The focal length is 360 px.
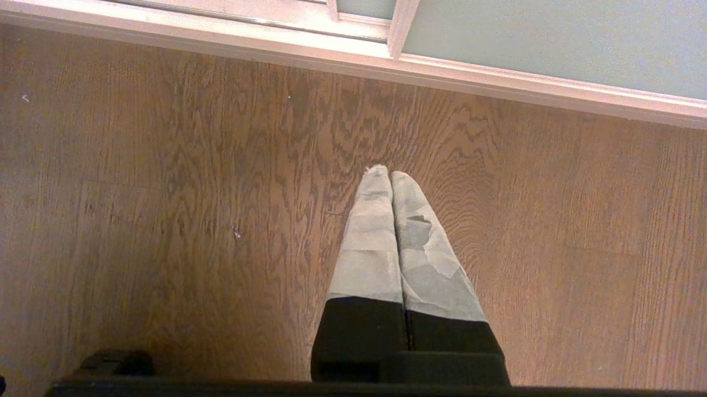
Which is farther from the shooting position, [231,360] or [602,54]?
[231,360]

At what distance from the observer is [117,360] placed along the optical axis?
0.495 metres

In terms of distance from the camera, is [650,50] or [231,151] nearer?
[650,50]

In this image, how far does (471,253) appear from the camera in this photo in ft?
1.874

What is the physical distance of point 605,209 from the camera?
0.576 m

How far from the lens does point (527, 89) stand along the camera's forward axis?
0.503 metres

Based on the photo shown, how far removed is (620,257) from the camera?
58.2cm

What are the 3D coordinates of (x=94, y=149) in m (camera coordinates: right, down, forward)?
(-0.405, -0.082, 0.553)

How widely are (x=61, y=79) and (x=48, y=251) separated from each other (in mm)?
270

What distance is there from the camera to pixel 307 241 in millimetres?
565

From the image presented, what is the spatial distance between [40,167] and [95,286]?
205 mm

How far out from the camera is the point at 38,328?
0.564 m

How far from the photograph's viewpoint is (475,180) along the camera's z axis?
22.24 inches

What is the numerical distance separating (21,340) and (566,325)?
2.880ft

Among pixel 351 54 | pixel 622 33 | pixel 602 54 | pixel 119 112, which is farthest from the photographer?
pixel 119 112

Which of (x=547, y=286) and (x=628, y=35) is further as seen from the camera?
(x=547, y=286)

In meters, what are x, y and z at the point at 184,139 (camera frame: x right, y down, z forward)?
(-0.264, -0.096, 0.554)

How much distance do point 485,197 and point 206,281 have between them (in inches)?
18.25

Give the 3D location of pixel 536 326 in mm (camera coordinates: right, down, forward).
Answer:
(298, 205, 580)

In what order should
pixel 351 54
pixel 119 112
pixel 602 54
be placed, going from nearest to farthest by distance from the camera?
pixel 602 54 → pixel 351 54 → pixel 119 112

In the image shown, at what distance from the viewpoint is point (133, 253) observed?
56.1 centimetres

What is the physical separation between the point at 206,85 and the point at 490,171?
1.526 feet

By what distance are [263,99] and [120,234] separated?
31.0 cm
